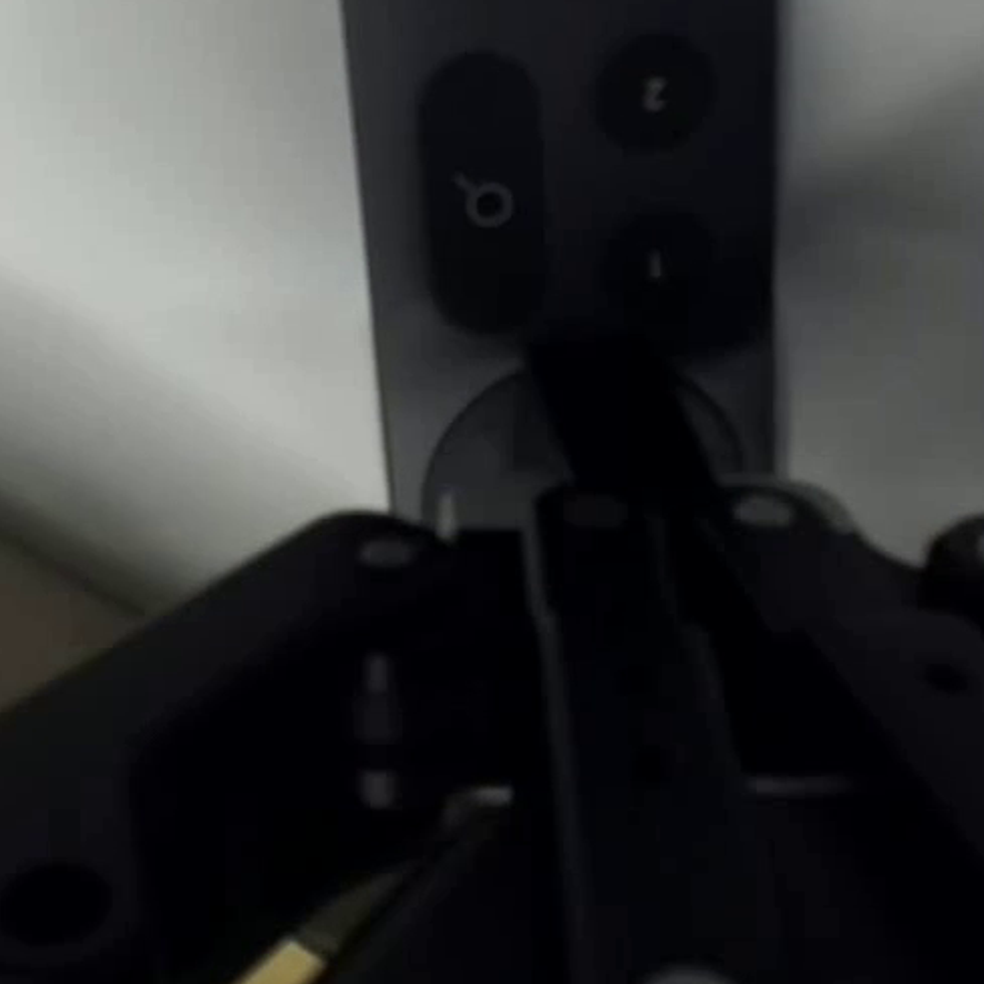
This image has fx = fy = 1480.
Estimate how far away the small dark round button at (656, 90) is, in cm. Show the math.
Physical size ~ 1.3 cm
Edge pixels: (610, 137), (697, 50)
Apparent size = sqrt((697 - 610)**2 + (137 - 50)**2) = 123 px
Distance = focal length * physical size / apparent size = 1480 * 1.3 / 123 = 15.6 cm
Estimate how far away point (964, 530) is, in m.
0.124
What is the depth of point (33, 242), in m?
0.169
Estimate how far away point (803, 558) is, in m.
0.121
